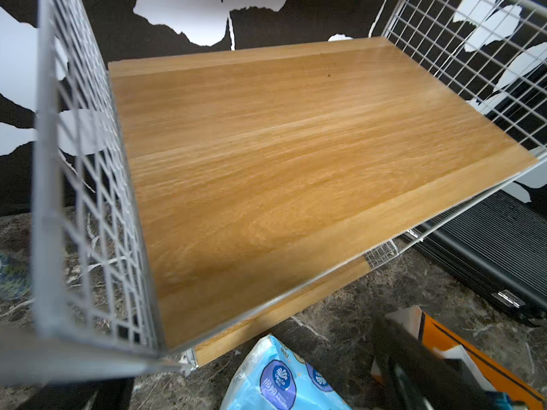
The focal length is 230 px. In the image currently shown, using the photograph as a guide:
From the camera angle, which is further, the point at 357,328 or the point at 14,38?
the point at 357,328

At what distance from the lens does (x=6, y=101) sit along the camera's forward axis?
237mm

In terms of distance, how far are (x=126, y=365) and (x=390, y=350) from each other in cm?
8.9

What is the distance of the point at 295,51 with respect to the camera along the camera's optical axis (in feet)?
0.698

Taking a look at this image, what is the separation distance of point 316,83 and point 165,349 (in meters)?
0.195

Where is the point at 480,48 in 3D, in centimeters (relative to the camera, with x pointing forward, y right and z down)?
(40.7, 35.2, -25.2)

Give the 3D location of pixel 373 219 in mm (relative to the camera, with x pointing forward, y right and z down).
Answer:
(132, 55, 7)

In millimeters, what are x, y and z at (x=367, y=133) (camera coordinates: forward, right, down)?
(169, 67, -49)

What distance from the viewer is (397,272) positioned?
1.360 feet

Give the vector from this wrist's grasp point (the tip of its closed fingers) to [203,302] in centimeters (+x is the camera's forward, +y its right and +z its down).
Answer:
(0.1, -2.4, -0.9)

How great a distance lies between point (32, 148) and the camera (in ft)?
0.943

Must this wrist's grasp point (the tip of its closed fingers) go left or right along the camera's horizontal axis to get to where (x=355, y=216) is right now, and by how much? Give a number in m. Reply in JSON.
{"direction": "right", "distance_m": 0.051}

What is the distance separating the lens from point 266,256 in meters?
0.112

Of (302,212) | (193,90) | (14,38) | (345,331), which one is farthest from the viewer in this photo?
(345,331)

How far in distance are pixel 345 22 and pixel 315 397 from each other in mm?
409

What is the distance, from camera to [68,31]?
89mm

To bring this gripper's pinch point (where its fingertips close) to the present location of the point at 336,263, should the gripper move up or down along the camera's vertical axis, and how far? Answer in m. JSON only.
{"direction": "up", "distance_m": 0.021}

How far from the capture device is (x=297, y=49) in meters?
0.214

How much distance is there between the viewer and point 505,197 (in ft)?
1.552

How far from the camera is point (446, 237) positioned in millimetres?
392

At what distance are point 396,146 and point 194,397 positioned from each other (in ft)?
1.069

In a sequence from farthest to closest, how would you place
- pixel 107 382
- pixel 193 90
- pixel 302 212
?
pixel 193 90 → pixel 302 212 → pixel 107 382

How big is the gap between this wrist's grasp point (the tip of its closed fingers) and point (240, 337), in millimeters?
238

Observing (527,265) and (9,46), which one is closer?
(9,46)

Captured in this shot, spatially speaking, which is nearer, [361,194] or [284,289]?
[284,289]

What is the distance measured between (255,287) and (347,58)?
217 millimetres

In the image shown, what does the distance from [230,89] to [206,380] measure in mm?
306
